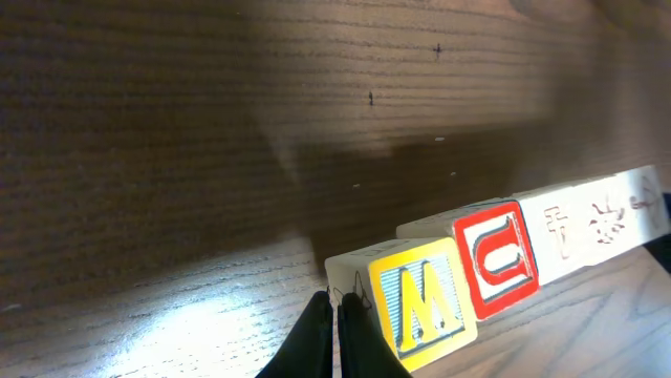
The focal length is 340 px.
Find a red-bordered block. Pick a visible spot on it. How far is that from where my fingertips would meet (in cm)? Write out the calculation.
Where the fingertips would meet: at (335, 309), depth ≈ 9.5 cm
Red-bordered block: at (490, 231), depth ≈ 10.4 cm
Forward = object depth − fingertip depth = 10.4 − 9.5 = 0.9 cm
Right of the fingertips ≈ 4.8 cm
Down from the fingertips ≈ -2.1 cm
Total distance = √(forward² + right² + down²) = √(0.9² + 4.8² + (-2.1)²) = 5.3 cm
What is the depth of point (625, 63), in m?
0.220
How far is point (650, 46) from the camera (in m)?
0.234
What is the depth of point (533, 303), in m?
0.209
